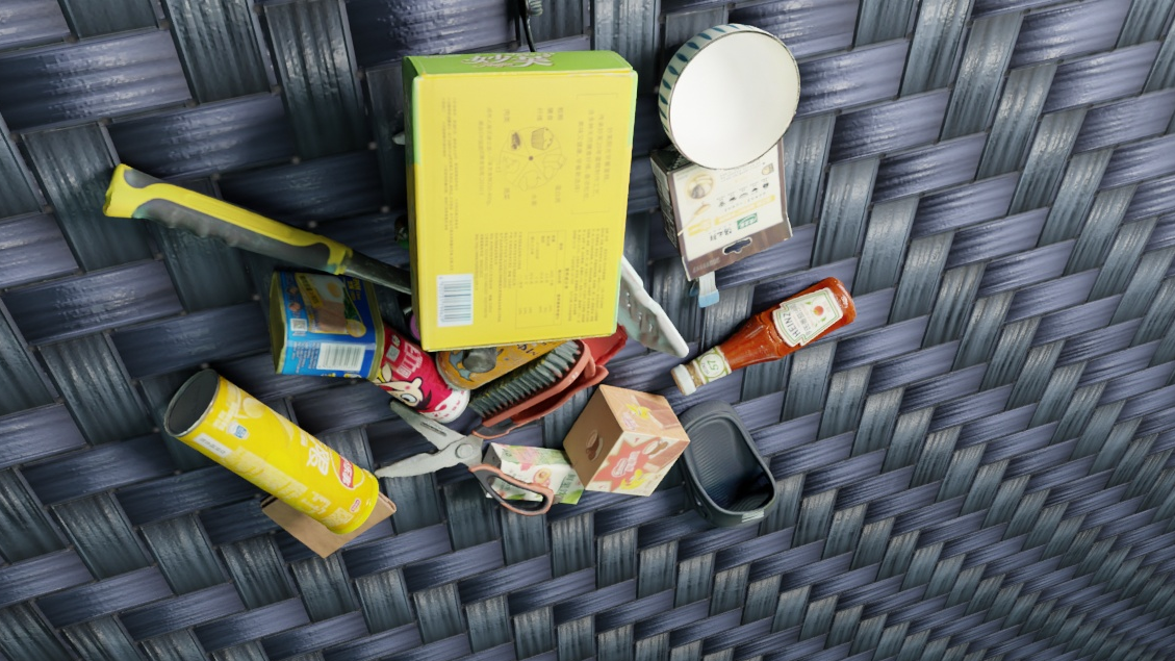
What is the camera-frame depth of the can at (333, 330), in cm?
81.7
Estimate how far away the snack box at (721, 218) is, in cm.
89.4
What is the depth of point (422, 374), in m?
0.889
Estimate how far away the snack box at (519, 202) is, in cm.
71.0
